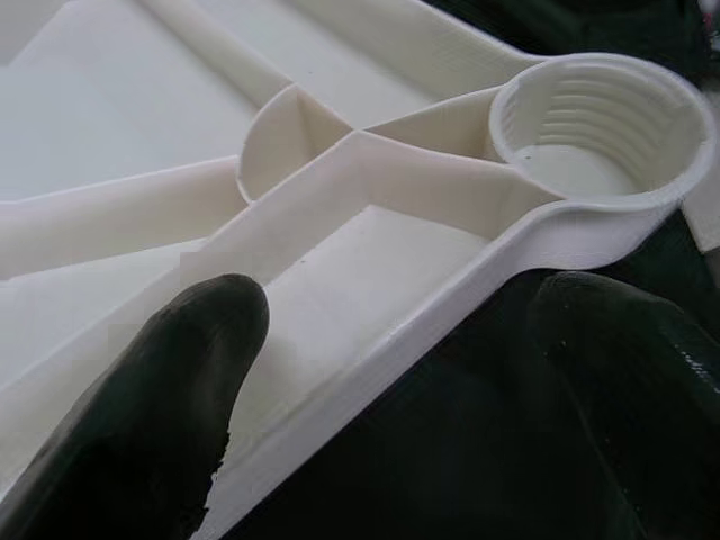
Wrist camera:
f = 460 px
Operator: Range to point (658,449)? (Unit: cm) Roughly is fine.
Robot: roughly 6 cm
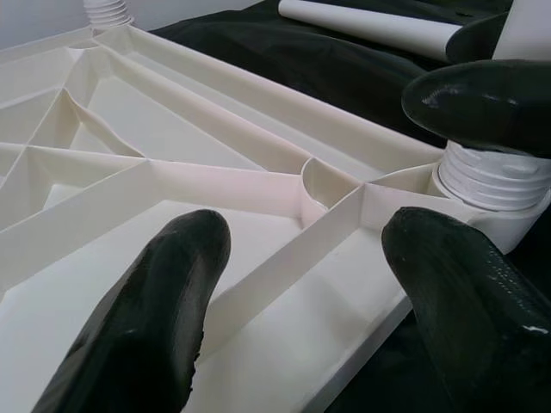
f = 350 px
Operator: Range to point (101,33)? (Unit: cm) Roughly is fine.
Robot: roughly 40 cm
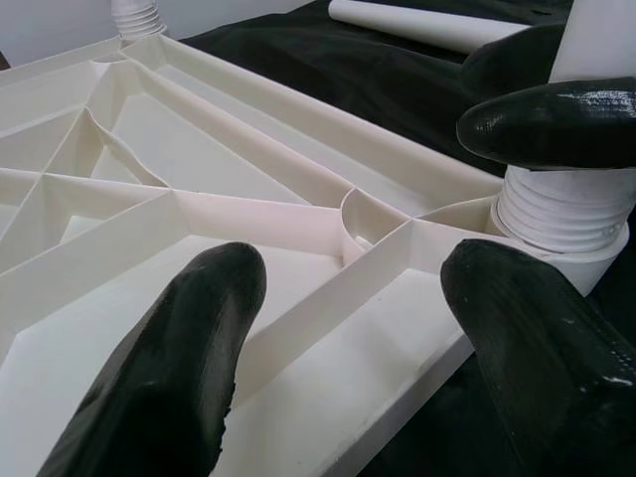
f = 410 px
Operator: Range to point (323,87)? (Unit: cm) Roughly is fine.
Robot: roughly 34 cm
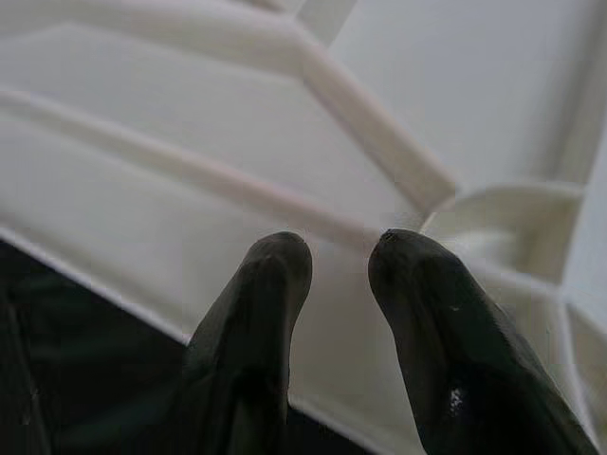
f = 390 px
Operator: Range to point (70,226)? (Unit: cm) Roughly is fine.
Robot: roughly 13 cm
